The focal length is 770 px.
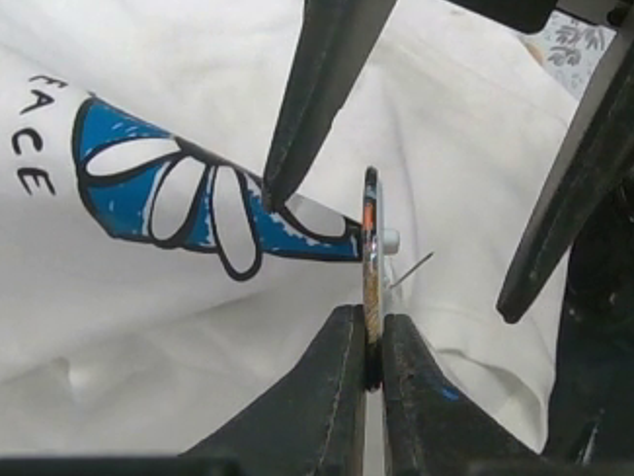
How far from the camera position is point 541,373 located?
15.54 inches

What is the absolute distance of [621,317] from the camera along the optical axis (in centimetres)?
42.7

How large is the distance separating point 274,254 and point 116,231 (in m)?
0.045

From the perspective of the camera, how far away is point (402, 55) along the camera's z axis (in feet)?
1.486

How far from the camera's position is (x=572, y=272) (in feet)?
1.423

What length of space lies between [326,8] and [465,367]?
0.276 m

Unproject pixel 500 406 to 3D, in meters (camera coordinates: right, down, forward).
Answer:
(0.093, 0.085, 0.381)

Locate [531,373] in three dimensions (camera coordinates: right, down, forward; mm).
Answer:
(112, 71, 392)

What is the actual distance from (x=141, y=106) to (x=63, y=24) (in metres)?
0.057

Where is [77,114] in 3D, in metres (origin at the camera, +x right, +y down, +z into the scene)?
(-0.063, -0.033, 0.207)

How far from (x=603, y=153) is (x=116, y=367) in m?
0.238

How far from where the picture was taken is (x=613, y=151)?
0.136 meters

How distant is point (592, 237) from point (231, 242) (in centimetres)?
31.0

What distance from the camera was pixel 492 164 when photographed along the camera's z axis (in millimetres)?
442

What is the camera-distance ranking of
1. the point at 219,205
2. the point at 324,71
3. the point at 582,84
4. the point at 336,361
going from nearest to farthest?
1. the point at 336,361
2. the point at 324,71
3. the point at 219,205
4. the point at 582,84

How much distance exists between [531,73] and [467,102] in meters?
0.072

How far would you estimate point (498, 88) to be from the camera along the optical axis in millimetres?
470

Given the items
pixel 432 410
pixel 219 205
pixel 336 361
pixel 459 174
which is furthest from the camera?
pixel 459 174

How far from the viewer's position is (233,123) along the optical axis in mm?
400

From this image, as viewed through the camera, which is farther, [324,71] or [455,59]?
[455,59]

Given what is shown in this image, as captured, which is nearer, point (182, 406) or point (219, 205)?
point (219, 205)

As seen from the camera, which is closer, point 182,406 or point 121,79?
point 182,406

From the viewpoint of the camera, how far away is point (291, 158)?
150 mm
